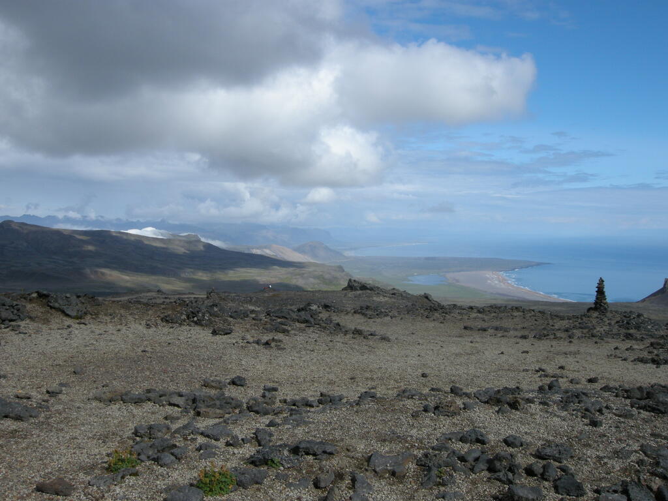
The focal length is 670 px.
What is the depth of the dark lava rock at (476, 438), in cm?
547.3
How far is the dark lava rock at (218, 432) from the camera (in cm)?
567.1
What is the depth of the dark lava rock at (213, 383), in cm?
774.4
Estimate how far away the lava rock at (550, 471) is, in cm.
467.6
